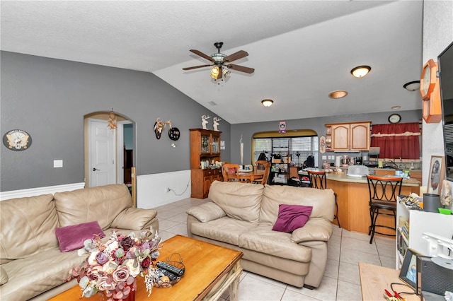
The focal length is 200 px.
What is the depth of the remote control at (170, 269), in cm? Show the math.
Opposite edges: (156, 263), (183, 273)
Physical span across the view ≈ 22.0 cm
Span in pixels = √((183 - 156)² + (273 - 263)²) = 29 px
Distance = focal length × physical span / span in pixels = 200 × 22.0 / 29 = 151.7 cm
